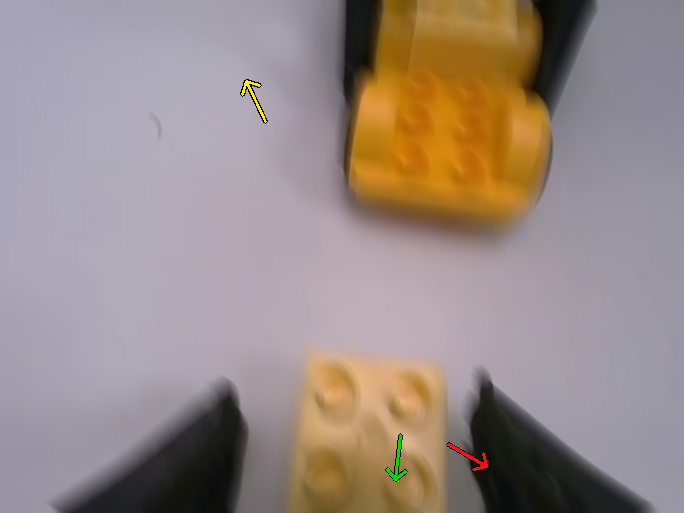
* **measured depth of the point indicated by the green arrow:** 84 millimetres
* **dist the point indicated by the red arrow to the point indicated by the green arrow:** 19 millimetres
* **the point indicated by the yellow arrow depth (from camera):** 168 millimetres
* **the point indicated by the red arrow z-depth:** 84 millimetres
